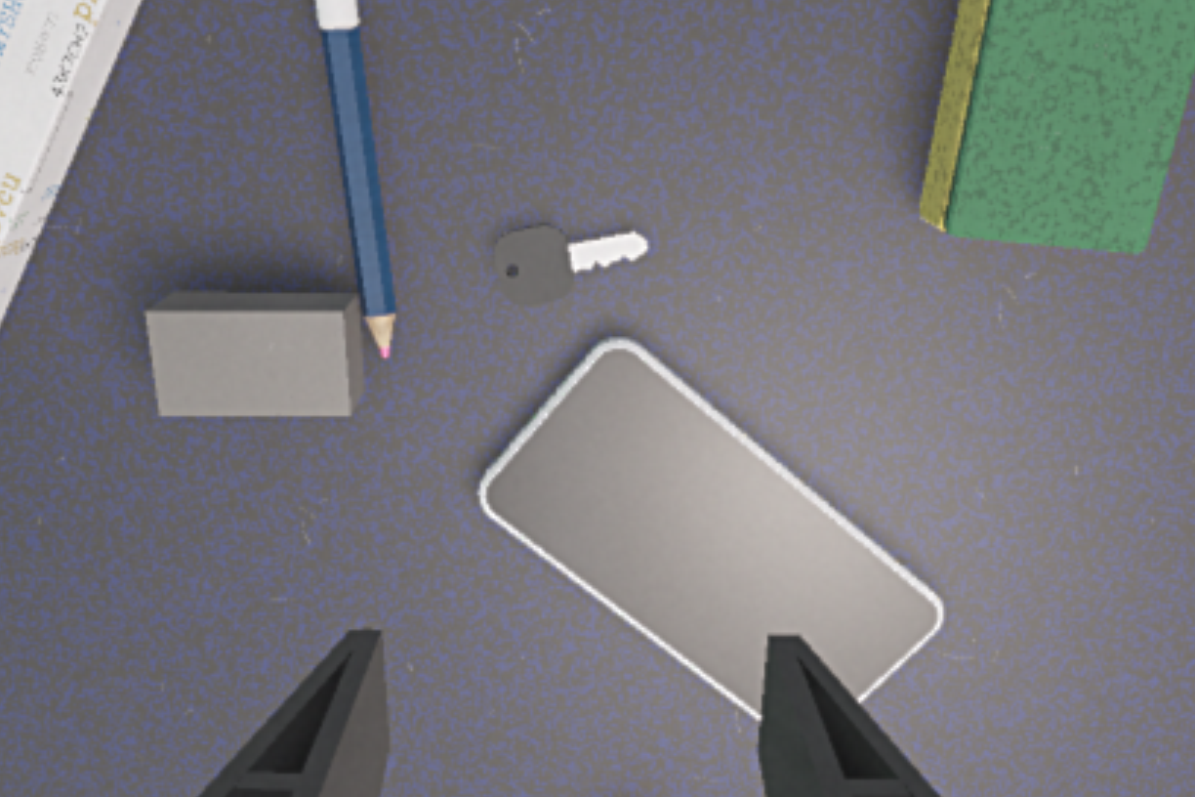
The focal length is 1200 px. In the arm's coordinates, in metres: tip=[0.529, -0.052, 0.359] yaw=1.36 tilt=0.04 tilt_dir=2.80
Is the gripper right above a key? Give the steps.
Key: at (555, 262)
Going straight down, the gripper lands at: (575, 203)
Error right in the picture ≈ -0.006 m
Error up in the picture ≈ -0.018 m
Picture right, in the arm's axes = (cos(yaw), sin(yaw)) = (cos(1.36), sin(1.36)) = (0.209, 0.978)
Picture up, in the arm's axes = (-sin(yaw), cos(yaw)) = (-0.978, 0.209)
Move = error right × picture right + error up × picture up = -0.006 × (0.209, 0.978) + (-0.018) × (-0.978, 0.209) = (0.016, -0.010) m
Target = tip + move = (0.529, -0.052) + (0.016, -0.010) = (0.545, -0.062) m
Distance to move = √(0.016² + (-0.010)²) = 0.019 m
Lined up (within 0.02 m)? 0.019 < 0.02, so yes
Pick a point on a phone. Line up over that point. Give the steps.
Phone: at (701, 531)
Going straight down, the gripper lands at: (575, 203)
Error right in the picture ≈ 0.043 m
Error up in the picture ≈ -0.103 m
Picture right, in the arm's axes = (cos(yaw), sin(yaw)) = (cos(1.36), sin(1.36)) = (0.209, 0.978)
Picture up, in the arm's axes = (-sin(yaw), cos(yaw)) = (-0.978, 0.209)
Move = error right × picture right + error up × picture up = 0.043 × (0.209, 0.978) + (-0.103) × (-0.978, 0.209) = (0.110, 0.021) m
Target = tip + move = (0.529, -0.052) + (0.110, 0.021) = (0.639, -0.031) m
Distance to move = √(0.110² + 0.021²) = 0.112 m
Lined up already (within 0.02 m)? 0.112 ≥ 0.02, so no
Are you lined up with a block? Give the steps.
Block: at (256, 353)
Going straight down, the gripper lands at: (575, 203)
Error right in the picture ≈ -0.093 m
Error up in the picture ≈ -0.040 m
Picture right, in the arm's axes = (cos(yaw), sin(yaw)) = (cos(1.36), sin(1.36)) = (0.209, 0.978)
Picture up, in the arm's axes = (-sin(yaw), cos(yaw)) = (-0.978, 0.209)
Move = error right × picture right + error up × picture up = -0.093 × (0.209, 0.978) + (-0.040) × (-0.978, 0.209) = (0.020, -0.099) m
Target = tip + move = (0.529, -0.052) + (0.020, -0.099) = (0.549, -0.151) m
Distance to move = √(0.020² + (-0.099)²) = 0.101 m
Lined up (within 0.02 m)? 0.101 ≥ 0.02, so no
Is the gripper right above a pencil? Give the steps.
Pencil: at (358, 156)
Going straight down, the gripper lands at: (575, 203)
Error right in the picture ≈ -0.063 m
Error up in the picture ≈ 0.013 m
Picture right, in the arm's axes = (cos(yaw), sin(yaw)) = (cos(1.36), sin(1.36)) = (0.209, 0.978)
Picture up, in the arm's axes = (-sin(yaw), cos(yaw)) = (-0.978, 0.209)
Move = error right × picture right + error up × picture up = -0.063 × (0.209, 0.978) + 0.013 × (-0.978, 0.209) = (-0.026, -0.059) m
Target = tip + move = (0.529, -0.052) + (-0.026, -0.059) = (0.503, -0.111) m
Distance to move = √((-0.026)² + (-0.059)²) = 0.064 m
Lined up (within 0.02 m)? 0.064 ≥ 0.02, so no
